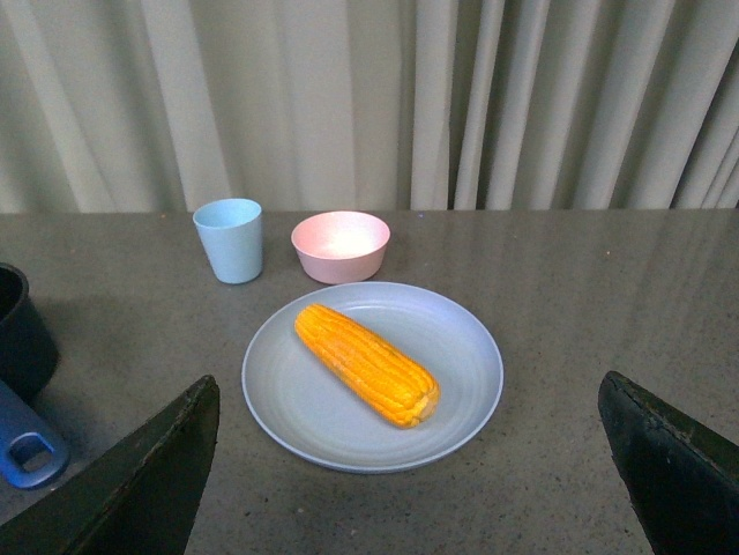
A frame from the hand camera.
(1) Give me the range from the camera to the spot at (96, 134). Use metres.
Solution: 0.642 m
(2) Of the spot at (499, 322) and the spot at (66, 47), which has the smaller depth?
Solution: The spot at (499, 322)
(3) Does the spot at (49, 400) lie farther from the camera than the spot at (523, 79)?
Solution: No
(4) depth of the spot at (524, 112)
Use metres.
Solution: 0.617 m
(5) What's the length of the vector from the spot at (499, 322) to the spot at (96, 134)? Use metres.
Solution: 0.600 m
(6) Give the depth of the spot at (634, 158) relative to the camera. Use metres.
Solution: 0.693 m
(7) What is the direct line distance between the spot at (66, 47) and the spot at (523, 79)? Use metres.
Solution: 0.582 m
